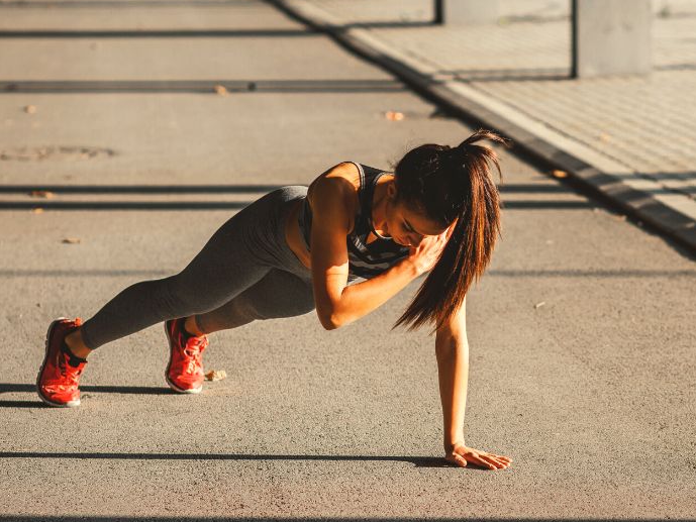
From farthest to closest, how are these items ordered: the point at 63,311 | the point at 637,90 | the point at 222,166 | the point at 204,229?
the point at 637,90
the point at 222,166
the point at 204,229
the point at 63,311

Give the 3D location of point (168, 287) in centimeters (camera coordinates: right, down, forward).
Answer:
(-63, 9, 481)

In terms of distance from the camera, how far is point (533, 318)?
636 centimetres

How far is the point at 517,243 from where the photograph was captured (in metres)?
7.79

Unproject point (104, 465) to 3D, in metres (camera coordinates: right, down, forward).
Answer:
(-0.82, 0.69, 4.60)

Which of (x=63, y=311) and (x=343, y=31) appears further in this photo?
(x=343, y=31)

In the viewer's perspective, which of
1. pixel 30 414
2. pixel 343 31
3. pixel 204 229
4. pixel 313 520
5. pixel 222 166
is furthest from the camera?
pixel 343 31

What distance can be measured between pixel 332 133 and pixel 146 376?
19.6ft

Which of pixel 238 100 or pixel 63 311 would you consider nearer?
pixel 63 311

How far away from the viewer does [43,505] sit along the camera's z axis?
4291 millimetres

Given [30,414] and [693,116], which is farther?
[693,116]

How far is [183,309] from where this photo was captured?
4795 mm

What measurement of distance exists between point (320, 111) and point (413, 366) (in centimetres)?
702

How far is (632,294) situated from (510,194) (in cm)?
239

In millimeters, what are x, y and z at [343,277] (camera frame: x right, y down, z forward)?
(-12, 48, 4079)

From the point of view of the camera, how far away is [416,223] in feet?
12.7

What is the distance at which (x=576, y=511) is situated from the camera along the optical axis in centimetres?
422

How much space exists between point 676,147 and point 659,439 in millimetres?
5384

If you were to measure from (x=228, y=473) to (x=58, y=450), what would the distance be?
647mm

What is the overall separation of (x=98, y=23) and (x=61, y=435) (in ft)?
52.3

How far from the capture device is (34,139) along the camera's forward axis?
11.1 metres

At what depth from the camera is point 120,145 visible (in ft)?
35.6

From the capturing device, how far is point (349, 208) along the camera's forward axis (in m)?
4.06
